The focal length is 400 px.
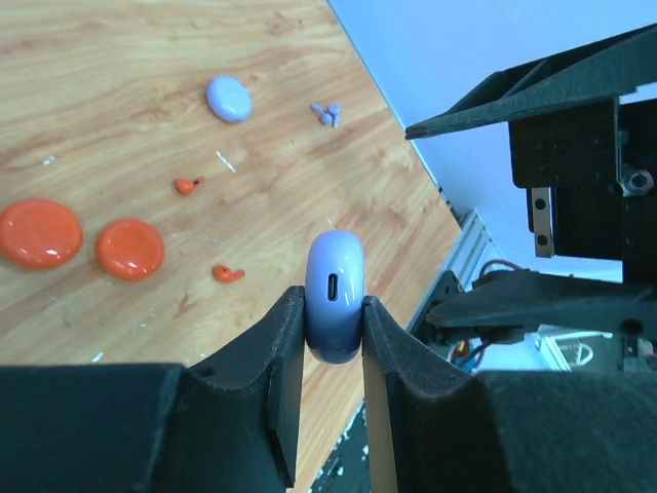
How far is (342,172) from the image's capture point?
0.545 m

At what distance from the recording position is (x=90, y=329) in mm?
284

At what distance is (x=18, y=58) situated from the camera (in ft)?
1.001

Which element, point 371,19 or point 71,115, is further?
point 371,19

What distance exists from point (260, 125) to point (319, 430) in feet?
1.105

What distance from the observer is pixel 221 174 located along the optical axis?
1.325ft

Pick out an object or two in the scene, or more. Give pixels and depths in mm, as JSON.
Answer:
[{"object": "rounded lilac charging case", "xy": [334, 265], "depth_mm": 132}, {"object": "lilac disc", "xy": [228, 100], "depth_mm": 414}]

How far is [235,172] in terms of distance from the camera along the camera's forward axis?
41.8 centimetres

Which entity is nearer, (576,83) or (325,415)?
(576,83)

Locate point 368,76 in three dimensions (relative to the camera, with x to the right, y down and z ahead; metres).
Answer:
(0.056, -0.293, 0.675)

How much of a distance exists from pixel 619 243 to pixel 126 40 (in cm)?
42.9

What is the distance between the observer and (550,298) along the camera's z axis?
17.3 cm

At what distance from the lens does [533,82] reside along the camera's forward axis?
0.171m

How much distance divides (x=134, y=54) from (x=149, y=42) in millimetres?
26

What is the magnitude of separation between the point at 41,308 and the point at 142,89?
216 mm

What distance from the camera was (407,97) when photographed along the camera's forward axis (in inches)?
30.00

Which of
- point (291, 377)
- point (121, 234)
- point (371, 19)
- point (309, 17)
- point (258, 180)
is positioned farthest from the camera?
point (371, 19)

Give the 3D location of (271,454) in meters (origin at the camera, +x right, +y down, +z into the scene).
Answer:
(-0.012, 0.039, 0.076)
